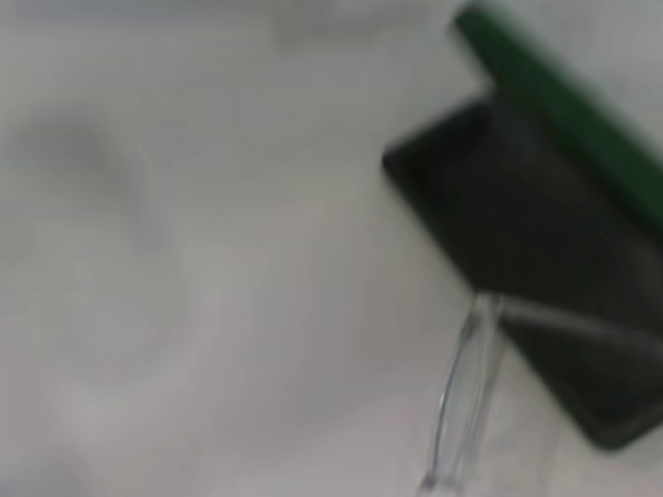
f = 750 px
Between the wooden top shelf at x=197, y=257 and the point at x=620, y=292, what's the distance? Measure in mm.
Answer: I'd need a view that shows the wooden top shelf, and this one doesn't.
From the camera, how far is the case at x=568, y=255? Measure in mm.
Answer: 297 millimetres
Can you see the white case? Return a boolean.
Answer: false
